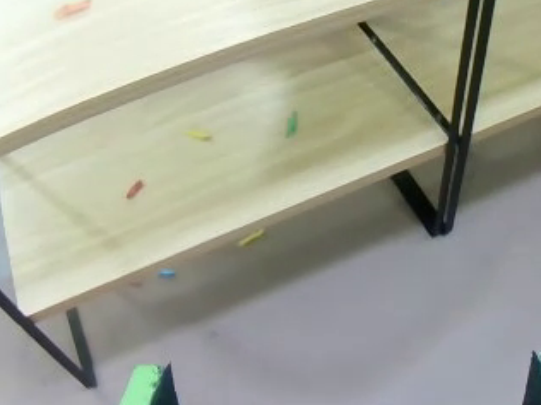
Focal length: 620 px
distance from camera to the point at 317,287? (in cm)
about 64.4 cm

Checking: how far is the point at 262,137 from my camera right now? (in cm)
about 56.2 cm

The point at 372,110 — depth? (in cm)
about 56.5 cm

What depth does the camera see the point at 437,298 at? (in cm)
about 62.0 cm

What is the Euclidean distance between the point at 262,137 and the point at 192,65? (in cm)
about 20.0 cm

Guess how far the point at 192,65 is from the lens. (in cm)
about 36.7 cm

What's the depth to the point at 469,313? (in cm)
about 60.6 cm

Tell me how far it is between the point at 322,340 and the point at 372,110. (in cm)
about 23.4 cm

